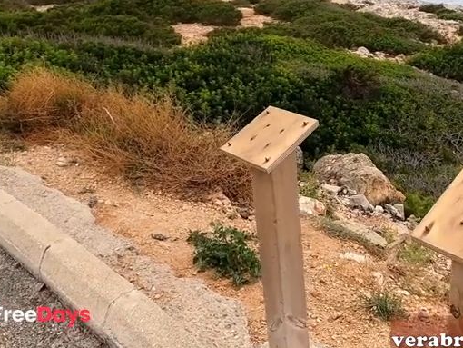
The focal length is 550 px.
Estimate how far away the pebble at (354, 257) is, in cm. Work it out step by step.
Edges: (340, 254), (366, 261)
Real size ≈ 18.0 cm
Apparent size = √((366 − 340)² + (261 − 254)²) = 27 px
Depth = focal length × real size / apparent size = 550 × 18.0 / 27 = 366.7 cm
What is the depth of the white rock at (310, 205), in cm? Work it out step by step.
Edges: (298, 206), (325, 206)
Real size ≈ 21.9 cm
Apparent size = 325 − 298 = 27 px
Depth = focal length × real size / apparent size = 550 × 21.9 / 27 = 446.1 cm
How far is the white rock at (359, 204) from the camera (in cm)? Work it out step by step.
Edges: (347, 198), (374, 206)
Real size ≈ 25.8 cm
Apparent size = √((374 − 347)² + (206 − 198)²) = 28 px
Depth = focal length × real size / apparent size = 550 × 25.8 / 28 = 506.8 cm
